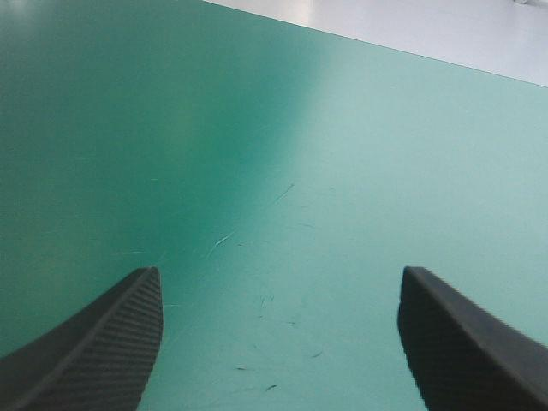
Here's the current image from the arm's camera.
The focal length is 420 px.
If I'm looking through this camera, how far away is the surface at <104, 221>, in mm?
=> 305 mm.
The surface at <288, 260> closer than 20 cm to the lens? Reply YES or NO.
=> NO.
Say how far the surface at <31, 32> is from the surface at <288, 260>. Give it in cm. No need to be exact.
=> 45 cm.
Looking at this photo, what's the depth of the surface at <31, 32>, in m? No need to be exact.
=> 0.52 m.
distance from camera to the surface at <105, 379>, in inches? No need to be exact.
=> 3 in.
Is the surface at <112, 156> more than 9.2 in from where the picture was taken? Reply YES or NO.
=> YES.
